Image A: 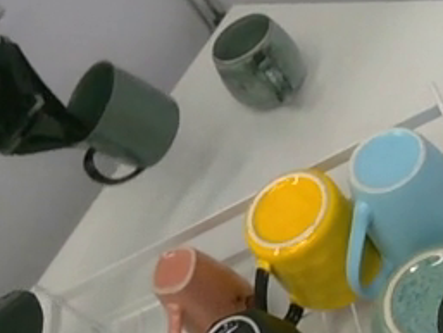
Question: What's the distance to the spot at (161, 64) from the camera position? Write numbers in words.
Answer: forty inches

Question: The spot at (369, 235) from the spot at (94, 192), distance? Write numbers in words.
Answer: twenty-two inches

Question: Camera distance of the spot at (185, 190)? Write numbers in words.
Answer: thirty-two inches

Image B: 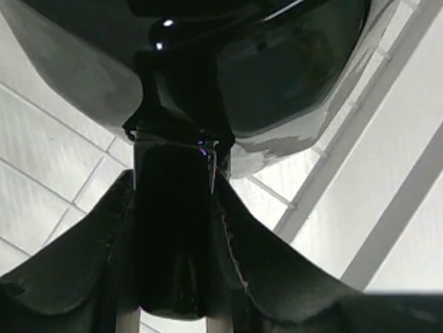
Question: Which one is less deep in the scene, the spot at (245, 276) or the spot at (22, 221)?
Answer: the spot at (245, 276)

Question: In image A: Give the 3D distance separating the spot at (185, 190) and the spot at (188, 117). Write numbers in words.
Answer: five inches

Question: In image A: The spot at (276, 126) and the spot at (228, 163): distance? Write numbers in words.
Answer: three inches

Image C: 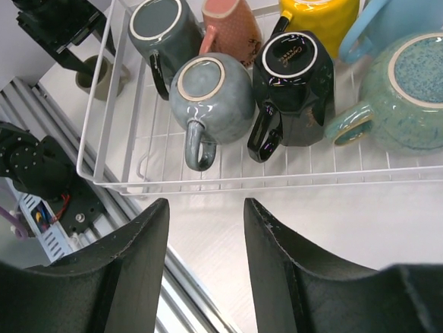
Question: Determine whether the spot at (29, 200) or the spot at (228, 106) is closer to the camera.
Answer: the spot at (228, 106)

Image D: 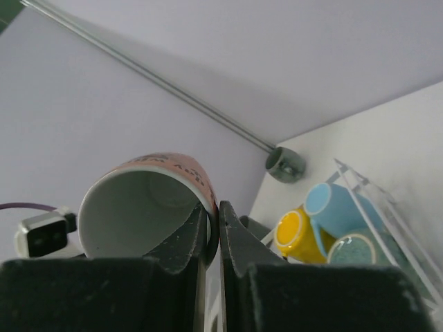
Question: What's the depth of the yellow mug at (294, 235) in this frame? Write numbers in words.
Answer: eighteen inches

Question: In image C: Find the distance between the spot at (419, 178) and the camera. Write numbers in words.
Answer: thirteen inches

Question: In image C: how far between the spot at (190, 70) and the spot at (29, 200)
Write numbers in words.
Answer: fifteen inches

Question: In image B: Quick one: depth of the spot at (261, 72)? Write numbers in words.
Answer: three inches

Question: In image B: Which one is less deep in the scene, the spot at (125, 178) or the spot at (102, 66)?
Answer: the spot at (102, 66)

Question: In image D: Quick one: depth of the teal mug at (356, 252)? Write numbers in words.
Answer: thirteen inches

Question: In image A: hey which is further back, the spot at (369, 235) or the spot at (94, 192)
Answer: the spot at (94, 192)

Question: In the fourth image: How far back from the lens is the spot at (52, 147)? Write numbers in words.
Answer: thirty-one inches

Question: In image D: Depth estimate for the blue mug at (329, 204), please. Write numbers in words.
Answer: sixteen inches

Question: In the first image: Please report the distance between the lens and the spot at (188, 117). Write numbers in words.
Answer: thirty-five inches

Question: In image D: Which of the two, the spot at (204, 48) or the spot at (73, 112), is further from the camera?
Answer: the spot at (73, 112)

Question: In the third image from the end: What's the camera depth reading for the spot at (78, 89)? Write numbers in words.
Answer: four inches

